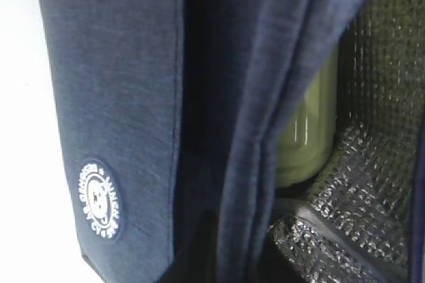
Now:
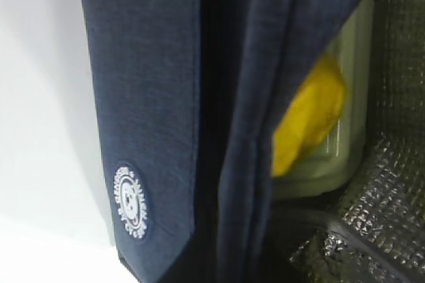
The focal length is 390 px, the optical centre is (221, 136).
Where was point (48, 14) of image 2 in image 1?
out of view
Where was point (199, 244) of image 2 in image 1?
on the gripper
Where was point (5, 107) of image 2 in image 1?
out of view
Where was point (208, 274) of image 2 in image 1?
on the gripper
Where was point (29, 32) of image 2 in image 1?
out of view
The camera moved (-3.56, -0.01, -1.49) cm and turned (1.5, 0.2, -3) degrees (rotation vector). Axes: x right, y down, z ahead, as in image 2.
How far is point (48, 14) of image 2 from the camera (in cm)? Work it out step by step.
Match in image 1: out of view, so can't triangulate
Depth ~ 21.0 cm
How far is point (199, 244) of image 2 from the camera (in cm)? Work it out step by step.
Match in image 1: it moves with the camera, so can't triangulate
Depth ~ 9.5 cm
